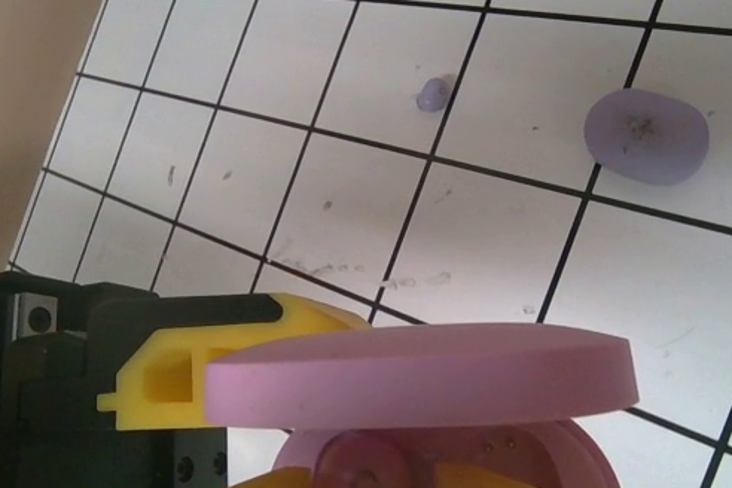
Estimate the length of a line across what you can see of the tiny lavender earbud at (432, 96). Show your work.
Actual size ≈ 2.2 cm
Endpoints: (425, 112), (441, 79)
Size in pixels = √((441 − 425)² + (112 − 79)²) = 37 px
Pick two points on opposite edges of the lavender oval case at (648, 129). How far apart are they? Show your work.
Actual size ≈ 4.2 cm
Endpoints: (632, 178), (661, 93)
Size in pixels = √((661 − 632)² + (178 − 93)²) = 90 px
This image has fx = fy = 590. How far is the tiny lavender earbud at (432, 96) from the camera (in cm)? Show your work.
Depth = focal length × actual size ÷ size in pixels = 590 × 2.2 ÷ 37 = 35.1 cm
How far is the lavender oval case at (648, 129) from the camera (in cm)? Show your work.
Depth = focal length × actual size ÷ size in pixels = 590 × 4.2 ÷ 90 = 27.5 cm
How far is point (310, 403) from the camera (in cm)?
6.8
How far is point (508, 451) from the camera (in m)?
0.10
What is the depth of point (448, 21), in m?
0.38
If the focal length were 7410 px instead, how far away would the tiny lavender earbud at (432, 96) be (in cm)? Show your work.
Depth = focal length × actual size ÷ size in pixels = 7410 × 2.2 ÷ 37 = 440.6 cm
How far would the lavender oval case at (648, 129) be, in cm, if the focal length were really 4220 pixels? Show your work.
Depth = focal length × actual size ÷ size in pixels = 4220 × 4.2 ÷ 90 = 196.9 cm
